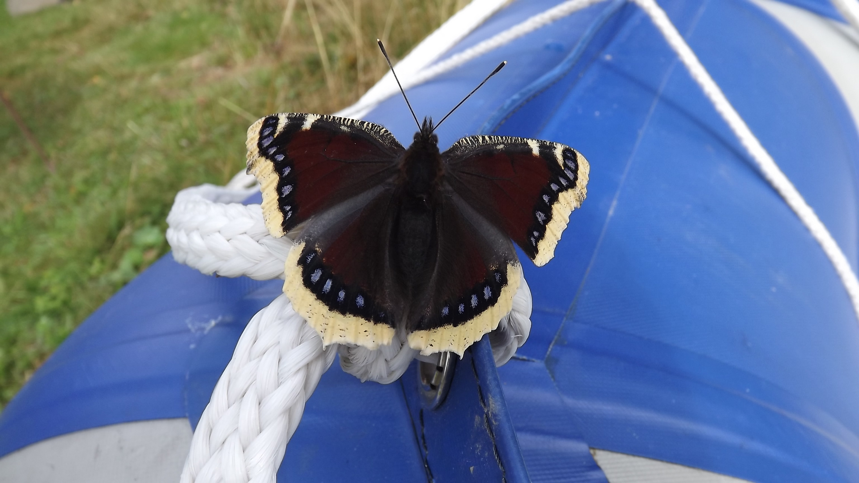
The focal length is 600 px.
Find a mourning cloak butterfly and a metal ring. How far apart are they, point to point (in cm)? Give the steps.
Mourning cloak butterfly: pixel (407, 223), depth: about 12.9 cm
Metal ring: pixel (435, 379), depth: about 10.9 cm
Gap in the image plane: about 2.9 cm
Depth gap = 12.9 - 10.9 = 2.0 cm
Distance = sqrt(gap in the image plane^2 + depth gap^2) = sqrt(2.9^2 + 2.0^2) = 3.5 cm
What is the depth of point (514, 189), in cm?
12.8
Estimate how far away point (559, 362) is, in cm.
12.9
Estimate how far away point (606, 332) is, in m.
0.14
